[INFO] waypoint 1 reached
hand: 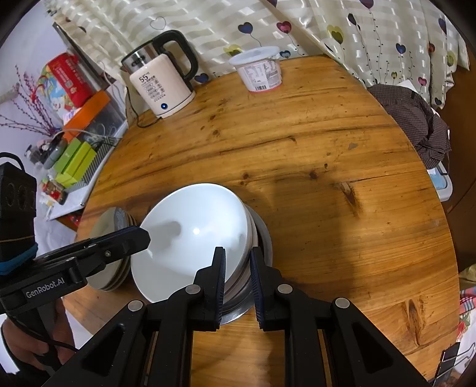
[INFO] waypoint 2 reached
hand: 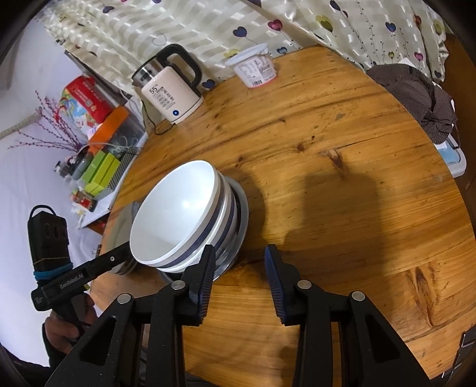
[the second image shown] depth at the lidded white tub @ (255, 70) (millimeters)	332
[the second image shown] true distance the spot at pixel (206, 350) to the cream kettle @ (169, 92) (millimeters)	603
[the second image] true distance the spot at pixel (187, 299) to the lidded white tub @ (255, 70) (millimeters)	433
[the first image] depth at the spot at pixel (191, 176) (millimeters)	300
